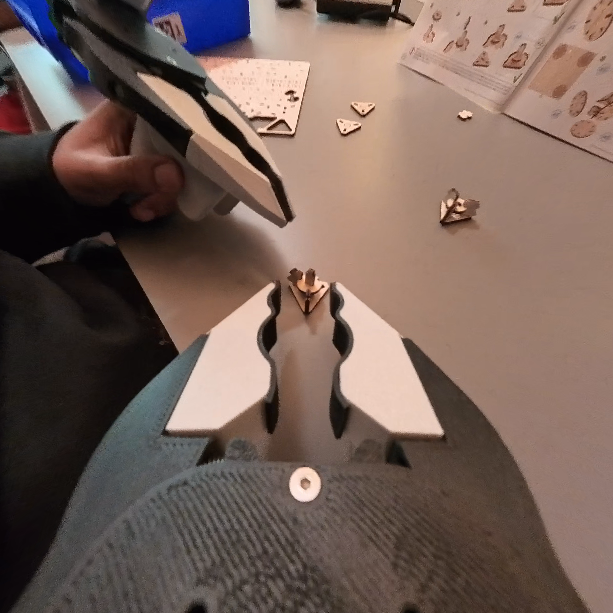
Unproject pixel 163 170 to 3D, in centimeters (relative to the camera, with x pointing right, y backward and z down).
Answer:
(-8.7, -15.7, -8.3)

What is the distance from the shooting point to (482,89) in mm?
320

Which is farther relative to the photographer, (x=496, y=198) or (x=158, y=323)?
(x=496, y=198)

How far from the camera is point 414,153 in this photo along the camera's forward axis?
10.84 inches

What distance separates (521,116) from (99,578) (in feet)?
1.533

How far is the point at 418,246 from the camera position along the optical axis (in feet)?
0.702

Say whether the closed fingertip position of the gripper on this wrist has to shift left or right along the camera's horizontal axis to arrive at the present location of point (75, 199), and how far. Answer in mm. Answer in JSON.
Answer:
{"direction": "left", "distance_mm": 164}

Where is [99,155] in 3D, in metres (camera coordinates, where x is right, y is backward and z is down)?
(-0.136, -0.169, -0.099)

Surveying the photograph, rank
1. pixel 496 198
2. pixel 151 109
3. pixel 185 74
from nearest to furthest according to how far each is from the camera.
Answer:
pixel 151 109 < pixel 185 74 < pixel 496 198

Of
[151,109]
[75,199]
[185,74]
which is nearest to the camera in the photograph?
[151,109]

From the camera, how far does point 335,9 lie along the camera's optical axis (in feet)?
1.479

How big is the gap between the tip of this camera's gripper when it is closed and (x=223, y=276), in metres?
0.081

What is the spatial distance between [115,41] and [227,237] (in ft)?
0.394

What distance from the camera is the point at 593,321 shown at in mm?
180

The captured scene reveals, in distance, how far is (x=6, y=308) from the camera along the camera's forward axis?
0.436 ft

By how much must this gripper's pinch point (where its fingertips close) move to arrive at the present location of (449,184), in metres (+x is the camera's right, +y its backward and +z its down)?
(0.140, -0.099, -0.105)

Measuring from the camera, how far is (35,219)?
0.182 meters

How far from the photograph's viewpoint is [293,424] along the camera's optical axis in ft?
0.491

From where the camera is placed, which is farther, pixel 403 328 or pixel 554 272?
pixel 554 272

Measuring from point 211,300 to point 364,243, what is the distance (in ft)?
0.430

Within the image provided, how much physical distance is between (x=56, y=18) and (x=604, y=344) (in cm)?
37.4

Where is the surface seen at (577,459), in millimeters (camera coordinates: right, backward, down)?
(148, -140, 84)

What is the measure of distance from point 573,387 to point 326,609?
0.203 metres

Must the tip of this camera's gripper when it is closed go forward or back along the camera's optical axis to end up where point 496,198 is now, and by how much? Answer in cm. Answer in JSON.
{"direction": "forward", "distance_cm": 8.9}

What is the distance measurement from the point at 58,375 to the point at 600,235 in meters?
0.396

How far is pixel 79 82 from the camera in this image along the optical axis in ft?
1.147

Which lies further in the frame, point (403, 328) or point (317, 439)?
point (403, 328)
